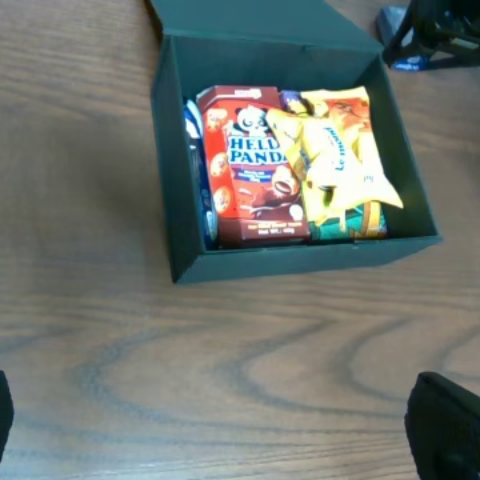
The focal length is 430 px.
Q1. Distance the end effector must still advance to draw even with the Hello Panda box located at (x=254, y=182)?
A. 26 centimeters
B. 45 centimeters
C. 15 centimeters
A1. A. 26 centimeters

Q2. I need to center on the Hello Panda box located at (x=254, y=182). Shift left or right?
A. right
B. left
A2. A. right

Q3. What is the lateral distance, with direction, from the gripper tips to the lid?
A. 6 centimeters left
B. 6 centimeters right
A3. B. 6 centimeters right

Q4. Looking through the gripper camera, what's the vertical distance between the gripper's aim line and the lid?
A. 8 centimeters down
B. 8 centimeters up
A4. B. 8 centimeters up

Q5. Need depth of the lid from the camera.
A. 39 centimeters
B. 18 centimeters
C. 82 centimeters
D. 172 centimeters
A5. A. 39 centimeters

